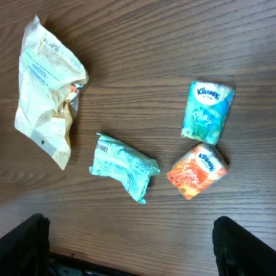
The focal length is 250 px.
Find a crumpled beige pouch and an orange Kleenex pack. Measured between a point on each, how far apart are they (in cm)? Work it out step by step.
Crumpled beige pouch: at (48, 92), depth ≈ 36.7 cm
Orange Kleenex pack: at (198, 170), depth ≈ 33.8 cm
Offset in the image plane ≈ 24.2 cm
Depth offset = 36.7 − 33.8 = 2.9 cm
Total distance = √(offset in the image plane² + depth offset²) = √(24.2² + 2.9²) = 24.4 cm
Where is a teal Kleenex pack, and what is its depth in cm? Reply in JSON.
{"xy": [208, 112], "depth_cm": 30.9}
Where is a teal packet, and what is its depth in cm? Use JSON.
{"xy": [125, 166], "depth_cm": 39.0}
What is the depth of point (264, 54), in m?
0.288
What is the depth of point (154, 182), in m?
0.404
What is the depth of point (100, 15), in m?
0.359
